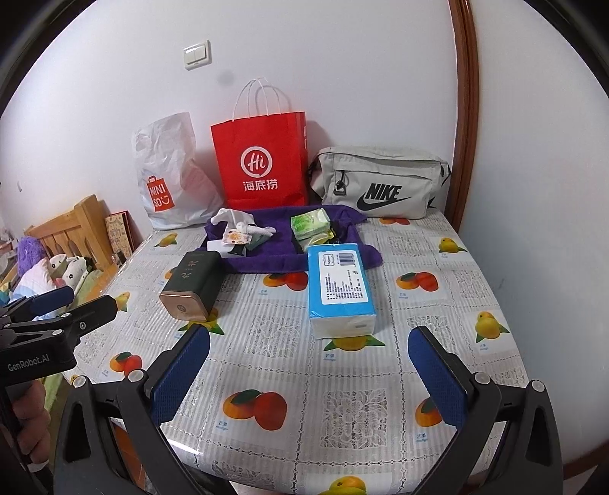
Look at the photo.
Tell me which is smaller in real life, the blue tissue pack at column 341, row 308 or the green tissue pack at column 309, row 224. the green tissue pack
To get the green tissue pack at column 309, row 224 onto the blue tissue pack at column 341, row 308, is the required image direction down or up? down
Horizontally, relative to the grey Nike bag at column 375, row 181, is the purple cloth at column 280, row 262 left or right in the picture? left
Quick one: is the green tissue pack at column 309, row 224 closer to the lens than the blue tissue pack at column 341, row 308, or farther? farther
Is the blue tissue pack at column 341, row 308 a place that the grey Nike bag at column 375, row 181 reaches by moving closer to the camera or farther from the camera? closer
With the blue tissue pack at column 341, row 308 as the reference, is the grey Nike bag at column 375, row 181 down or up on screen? up
